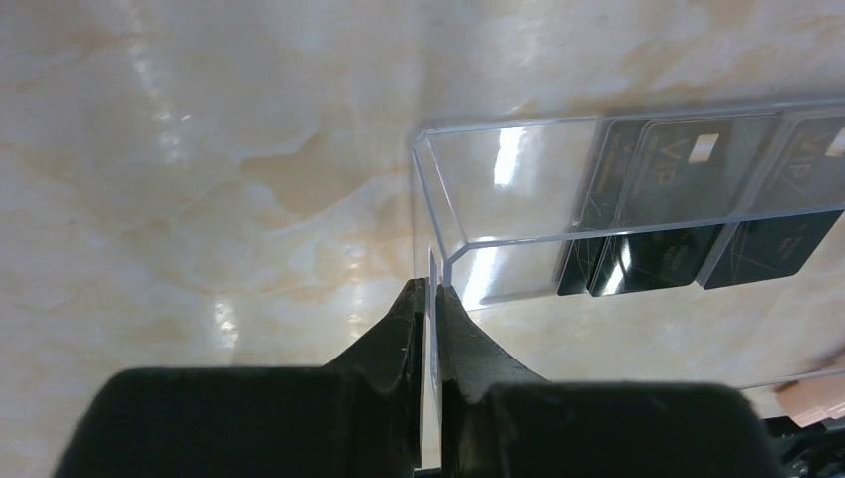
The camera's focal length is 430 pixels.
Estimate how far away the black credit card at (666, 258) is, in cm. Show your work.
Real span: about 5.1 cm
Edge pixels: (595, 267), (706, 254)
Apparent span = sqrt((706 - 595)^2 + (267 - 254)^2) = 112 px
Distance = focal length * real span / apparent span = 430 * 5.1 / 112 = 19.6 cm
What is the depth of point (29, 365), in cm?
17.9
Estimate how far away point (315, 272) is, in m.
0.175
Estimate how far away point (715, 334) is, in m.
0.262
